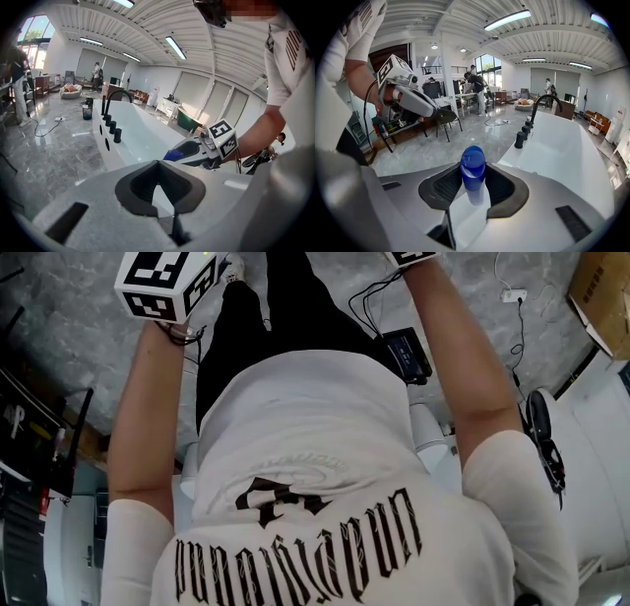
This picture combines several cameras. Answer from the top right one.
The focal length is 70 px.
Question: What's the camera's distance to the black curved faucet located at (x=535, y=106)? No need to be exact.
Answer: It's roughly 44 centimetres from the lens.

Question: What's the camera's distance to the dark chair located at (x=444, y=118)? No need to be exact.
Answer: It's roughly 131 centimetres from the lens.

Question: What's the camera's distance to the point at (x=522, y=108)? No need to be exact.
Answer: It's roughly 284 centimetres from the lens.

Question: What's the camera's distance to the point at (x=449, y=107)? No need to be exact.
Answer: It's roughly 188 centimetres from the lens.

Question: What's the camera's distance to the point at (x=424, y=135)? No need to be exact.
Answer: It's roughly 171 centimetres from the lens.

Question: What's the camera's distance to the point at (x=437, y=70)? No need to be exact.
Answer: It's roughly 628 centimetres from the lens.

